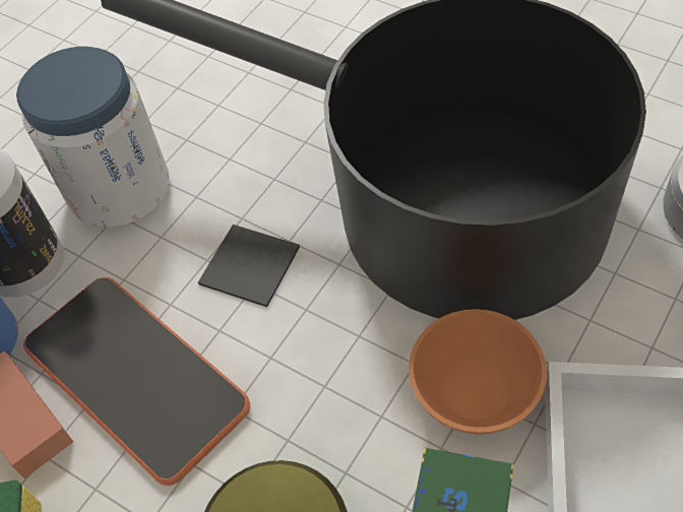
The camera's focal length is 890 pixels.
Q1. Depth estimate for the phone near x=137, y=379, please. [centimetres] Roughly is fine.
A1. 59

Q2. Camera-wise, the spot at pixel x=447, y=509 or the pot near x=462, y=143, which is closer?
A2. spot at pixel x=447, y=509

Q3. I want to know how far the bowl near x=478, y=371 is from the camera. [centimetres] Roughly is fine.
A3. 57

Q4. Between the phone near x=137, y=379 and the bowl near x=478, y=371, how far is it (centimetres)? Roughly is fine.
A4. 22

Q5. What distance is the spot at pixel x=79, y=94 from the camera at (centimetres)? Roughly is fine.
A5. 59

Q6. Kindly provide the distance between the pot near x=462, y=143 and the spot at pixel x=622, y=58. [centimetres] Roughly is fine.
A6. 15

